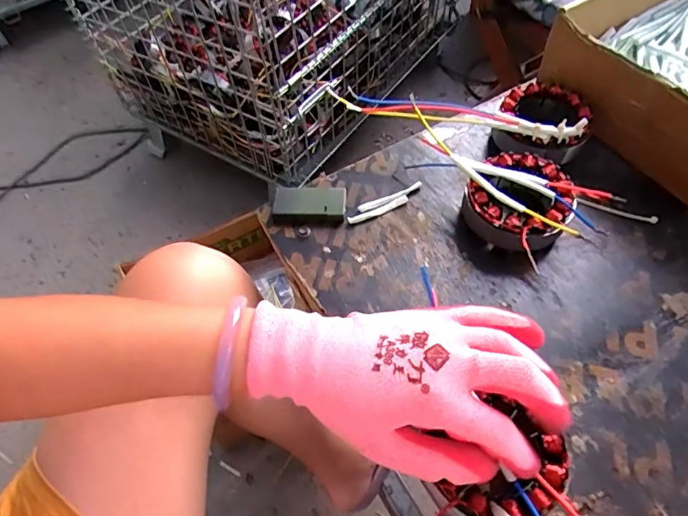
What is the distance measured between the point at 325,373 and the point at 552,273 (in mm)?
238

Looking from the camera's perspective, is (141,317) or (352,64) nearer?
(141,317)

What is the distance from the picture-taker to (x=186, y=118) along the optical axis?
1.148 metres

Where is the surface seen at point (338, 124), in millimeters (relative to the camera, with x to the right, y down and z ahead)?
(-13, -313, 1113)

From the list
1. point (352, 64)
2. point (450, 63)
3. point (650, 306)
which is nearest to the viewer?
point (650, 306)

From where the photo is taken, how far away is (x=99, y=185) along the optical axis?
1277mm

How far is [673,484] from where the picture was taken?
314 millimetres

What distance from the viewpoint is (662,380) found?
13.82 inches

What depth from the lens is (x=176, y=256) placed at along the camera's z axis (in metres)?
0.412

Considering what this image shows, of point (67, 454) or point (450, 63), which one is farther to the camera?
point (450, 63)

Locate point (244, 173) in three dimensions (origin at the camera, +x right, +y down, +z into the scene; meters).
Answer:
(-0.248, -0.209, 1.159)

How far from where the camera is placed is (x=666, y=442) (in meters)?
0.328

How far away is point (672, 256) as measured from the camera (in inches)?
16.09

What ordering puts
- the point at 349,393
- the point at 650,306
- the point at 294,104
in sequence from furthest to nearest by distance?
the point at 294,104
the point at 650,306
the point at 349,393

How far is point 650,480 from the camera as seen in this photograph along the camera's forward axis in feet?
1.034

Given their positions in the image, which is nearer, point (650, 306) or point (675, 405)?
point (675, 405)

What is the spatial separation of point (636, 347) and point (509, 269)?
107mm

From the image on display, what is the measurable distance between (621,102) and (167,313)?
1.424ft

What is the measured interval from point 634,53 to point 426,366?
1.471 ft

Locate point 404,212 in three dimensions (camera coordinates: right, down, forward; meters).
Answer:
(0.055, -0.042, 0.440)

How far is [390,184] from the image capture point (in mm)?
461

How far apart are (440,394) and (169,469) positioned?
0.817ft

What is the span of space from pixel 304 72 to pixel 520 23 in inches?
18.24
